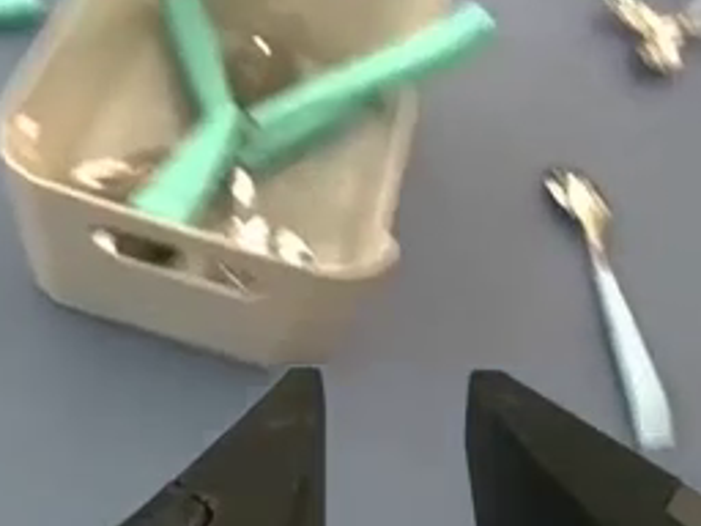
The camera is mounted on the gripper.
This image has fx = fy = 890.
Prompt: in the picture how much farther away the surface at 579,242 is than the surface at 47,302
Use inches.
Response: Seen from the camera, the surface at 579,242 lies further off than the surface at 47,302 by about 3.6 inches.

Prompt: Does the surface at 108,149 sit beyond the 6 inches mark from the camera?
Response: Yes

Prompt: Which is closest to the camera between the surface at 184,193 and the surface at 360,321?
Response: Comparing the surface at 184,193 and the surface at 360,321, the smaller distance from the camera belongs to the surface at 184,193.

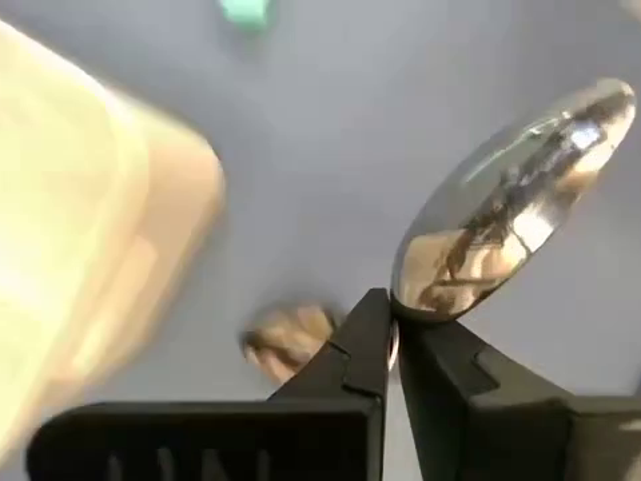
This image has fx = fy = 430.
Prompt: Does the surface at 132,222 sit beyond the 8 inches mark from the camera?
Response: No

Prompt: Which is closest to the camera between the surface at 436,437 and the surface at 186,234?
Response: Comparing the surface at 436,437 and the surface at 186,234, the smaller distance from the camera belongs to the surface at 436,437.

